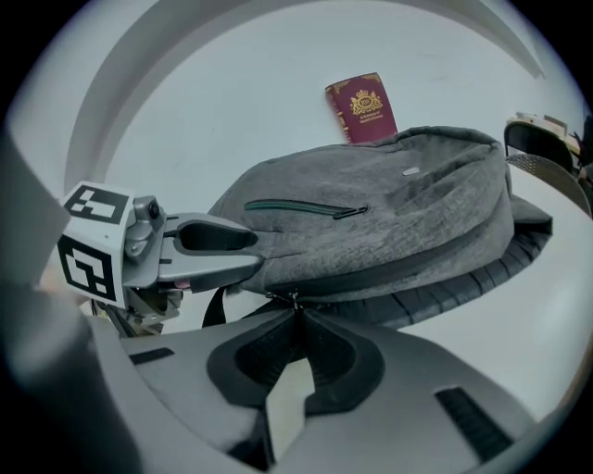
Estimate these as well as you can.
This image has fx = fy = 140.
What's the z-distance of the point at 300,230 from the camera (mm)?
Answer:
Estimated at 161 mm.
What's the z-distance of the point at 248,325 from the camera (mm)?
Answer:
Estimated at 71 mm.
What's the z-distance of the point at 357,117 from the camera (mm)?
Answer:
Estimated at 315 mm.
